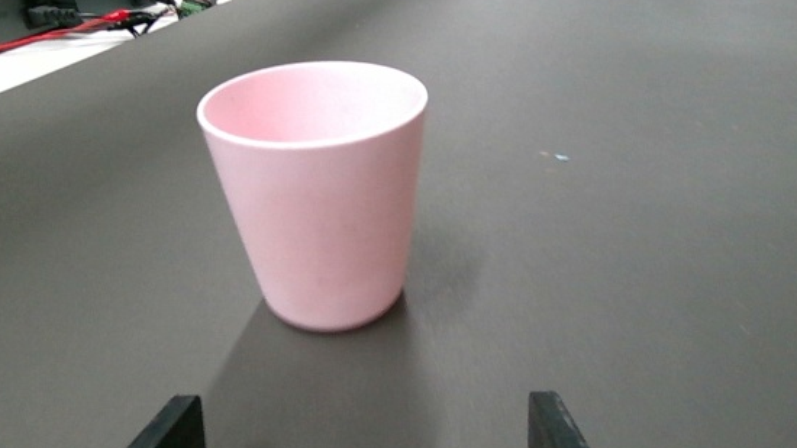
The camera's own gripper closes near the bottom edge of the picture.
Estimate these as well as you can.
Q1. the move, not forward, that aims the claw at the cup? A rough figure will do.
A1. 0.02m left; 0.07m up

